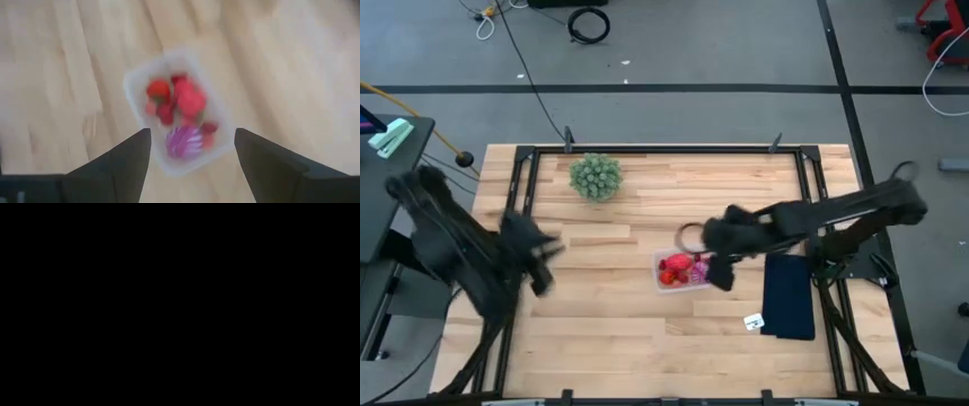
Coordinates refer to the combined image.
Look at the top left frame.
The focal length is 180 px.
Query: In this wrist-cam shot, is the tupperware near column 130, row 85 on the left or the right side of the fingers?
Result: Left.
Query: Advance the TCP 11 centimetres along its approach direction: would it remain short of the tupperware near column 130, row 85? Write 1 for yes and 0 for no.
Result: 1
